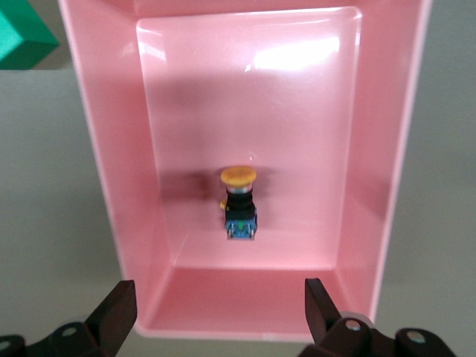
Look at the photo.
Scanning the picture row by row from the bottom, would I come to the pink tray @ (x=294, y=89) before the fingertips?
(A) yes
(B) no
B
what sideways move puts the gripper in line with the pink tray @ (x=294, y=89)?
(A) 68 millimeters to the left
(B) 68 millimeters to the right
B
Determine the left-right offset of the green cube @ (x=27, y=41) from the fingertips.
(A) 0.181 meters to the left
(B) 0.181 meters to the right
A
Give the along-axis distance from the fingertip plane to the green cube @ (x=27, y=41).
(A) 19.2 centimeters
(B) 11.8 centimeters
B
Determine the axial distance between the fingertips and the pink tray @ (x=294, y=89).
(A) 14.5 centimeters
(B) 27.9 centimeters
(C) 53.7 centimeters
A
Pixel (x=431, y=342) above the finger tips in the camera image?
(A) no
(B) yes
A
